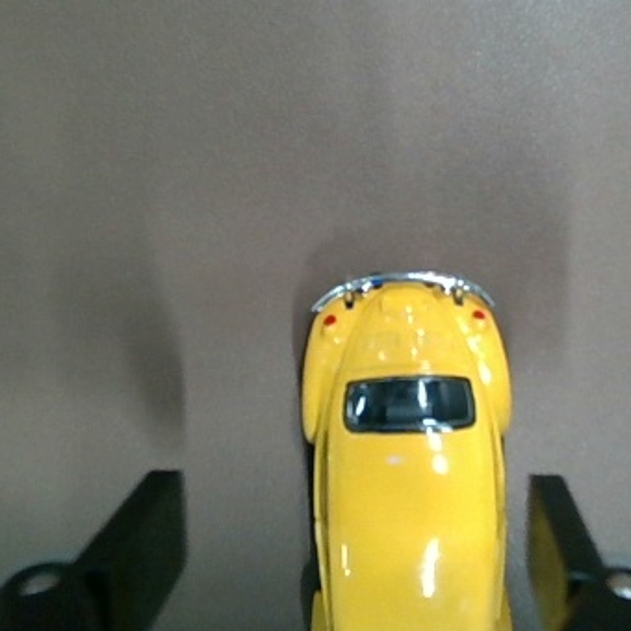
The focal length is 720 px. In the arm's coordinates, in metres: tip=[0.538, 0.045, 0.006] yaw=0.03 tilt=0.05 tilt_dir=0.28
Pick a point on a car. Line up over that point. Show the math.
Car: at (409, 498)
Where the gripper would land: (361, 501)
Gap right in the picture ~ 0.010 m
Gap up in the picture ~ 0.010 m
Picture right, in the arm's axes = (cos(yaw), sin(yaw)) = (cos(0.03), sin(0.03)) = (1.000, 0.030)
Picture up, in the arm's axes = (-sin(yaw), cos(yaw)) = (-0.030, 1.000)
Move = gap right * picture right + gap up * picture up = 0.010 * (1.000, 0.030) + 0.010 * (-0.030, 1.000) = (0.010, 0.010) m
Target = tip + move = (0.538, 0.045) + (0.010, 0.010) = (0.548, 0.055) m
Length of the move = sqrt(0.010**2 + 0.010**2) = 0.014 m
Lined up already (within 0.02 m)? 0.014 < 0.02, so yes
